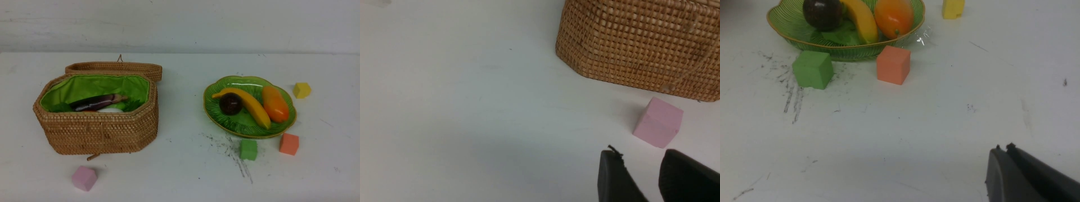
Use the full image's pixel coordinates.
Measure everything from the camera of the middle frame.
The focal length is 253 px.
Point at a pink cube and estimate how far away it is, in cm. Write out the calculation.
Pixel: (658, 121)
Edges: (649, 143), (670, 104)
Size in pixels = sqrt((670 - 649)^2 + (143 - 104)^2) = 44 px
True size: about 4.7 cm
Depth = focal length * true size / size in pixels = 253 * 4.7 / 44 = 27.0 cm
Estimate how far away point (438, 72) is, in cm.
28.9
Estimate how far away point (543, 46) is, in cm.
36.7
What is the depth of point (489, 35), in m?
0.36
